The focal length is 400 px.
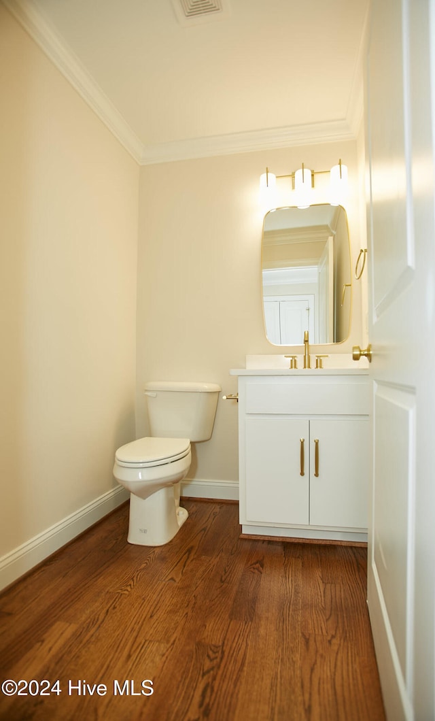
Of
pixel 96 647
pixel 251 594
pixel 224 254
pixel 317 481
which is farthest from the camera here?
pixel 224 254

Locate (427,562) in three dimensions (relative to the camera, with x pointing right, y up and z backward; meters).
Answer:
(0.31, -0.29, -0.57)

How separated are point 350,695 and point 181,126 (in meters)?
2.72

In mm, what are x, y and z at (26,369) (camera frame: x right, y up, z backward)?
(-782, -35, -1621)

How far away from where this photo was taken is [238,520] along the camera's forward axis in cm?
218

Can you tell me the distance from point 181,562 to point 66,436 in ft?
2.54

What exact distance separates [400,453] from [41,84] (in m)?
2.01

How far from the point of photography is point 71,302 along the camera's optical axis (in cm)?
192

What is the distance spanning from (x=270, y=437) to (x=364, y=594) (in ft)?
2.35

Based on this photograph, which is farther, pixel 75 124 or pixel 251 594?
pixel 75 124

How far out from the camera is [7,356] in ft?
4.98

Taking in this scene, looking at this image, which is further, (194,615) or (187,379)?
(187,379)

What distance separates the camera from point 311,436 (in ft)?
6.04

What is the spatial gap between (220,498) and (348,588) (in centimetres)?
110

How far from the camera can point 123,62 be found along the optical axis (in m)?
1.90

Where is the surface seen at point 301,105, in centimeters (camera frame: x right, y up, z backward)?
(47, 142, -220)

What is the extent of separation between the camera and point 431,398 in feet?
1.88

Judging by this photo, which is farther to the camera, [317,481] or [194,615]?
[317,481]

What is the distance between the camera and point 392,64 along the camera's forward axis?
82 cm

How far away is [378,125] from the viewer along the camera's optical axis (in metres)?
1.01

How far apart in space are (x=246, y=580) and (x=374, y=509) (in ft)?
2.26

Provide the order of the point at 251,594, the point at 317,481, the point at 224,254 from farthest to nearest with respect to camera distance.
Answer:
the point at 224,254
the point at 317,481
the point at 251,594

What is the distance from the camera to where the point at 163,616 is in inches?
51.8
